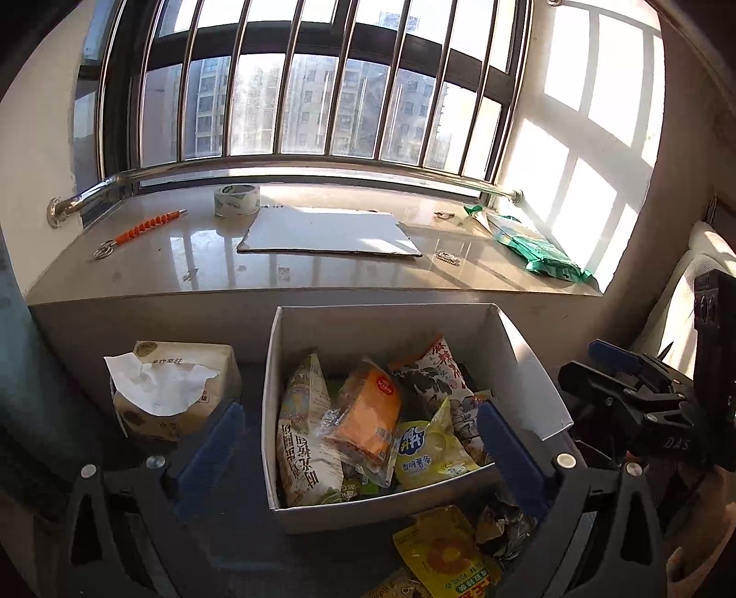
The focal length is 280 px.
Q1. distance camera the point at column 324, row 461
A. 21.1 cm
B. 14.3 cm
C. 31.1 cm
D. 46.0 cm
A1. A. 21.1 cm

Q2. From this vantage point, how far off is the point at column 556, row 295?
A. 45.3 cm
B. 96.2 cm
A2. A. 45.3 cm

Q3. what depth is the point at column 322, row 192 at
A. 37.5 cm
B. 20.8 cm
C. 67.6 cm
A3. C. 67.6 cm

Q4. For this image, is the point at column 274, row 464 less than 43 cm away from the camera?
A. Yes
B. No
A4. A. Yes

